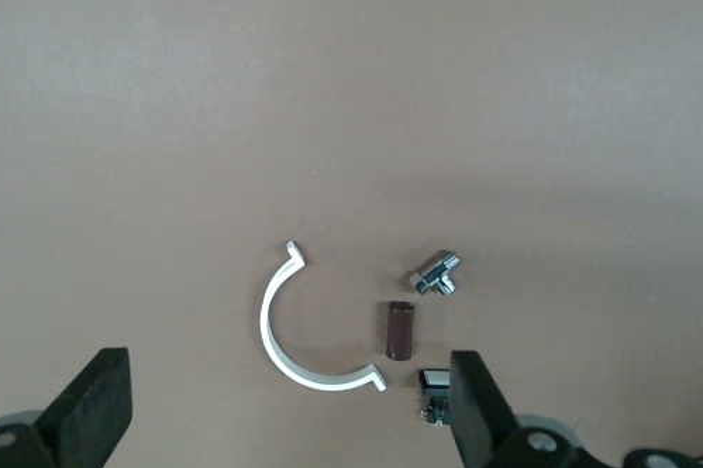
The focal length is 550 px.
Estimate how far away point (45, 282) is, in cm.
62.2
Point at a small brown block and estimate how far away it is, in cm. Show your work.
Pixel: (399, 329)
Endpoints: (397, 360), (401, 302)
Size in pixels = sqrt((401 - 397)^2 + (360 - 302)^2) = 58 px
Real size: about 6.7 cm
Distance from the camera = focal length * real size / size in pixels = 550 * 6.7 / 58 = 63.5 cm
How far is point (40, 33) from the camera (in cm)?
59.3
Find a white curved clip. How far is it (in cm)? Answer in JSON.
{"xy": [266, 333], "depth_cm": 61.6}
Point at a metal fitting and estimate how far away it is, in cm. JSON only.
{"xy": [438, 275], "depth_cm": 61.3}
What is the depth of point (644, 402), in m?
0.654
